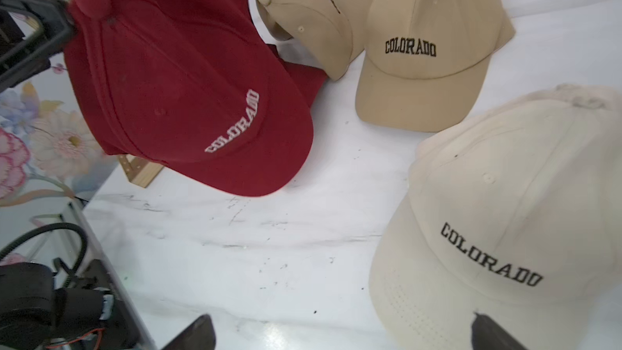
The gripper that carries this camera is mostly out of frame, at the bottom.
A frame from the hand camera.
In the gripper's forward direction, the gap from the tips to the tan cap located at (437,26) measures 0.310 meters.
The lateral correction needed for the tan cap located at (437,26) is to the right.
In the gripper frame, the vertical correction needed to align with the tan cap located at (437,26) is 0.106 meters up.
